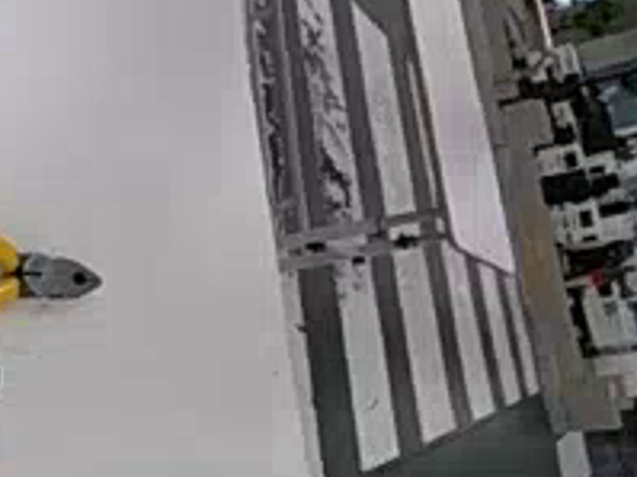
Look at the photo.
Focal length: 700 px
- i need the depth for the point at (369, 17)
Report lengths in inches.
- 153.4 in.
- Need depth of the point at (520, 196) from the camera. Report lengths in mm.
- 7147 mm.
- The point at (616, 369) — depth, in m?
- 10.106 m.
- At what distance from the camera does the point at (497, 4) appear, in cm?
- 792.7 cm.
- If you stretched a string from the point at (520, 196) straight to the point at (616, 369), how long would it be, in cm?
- 420.1 cm.
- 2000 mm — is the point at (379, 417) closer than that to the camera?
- No.
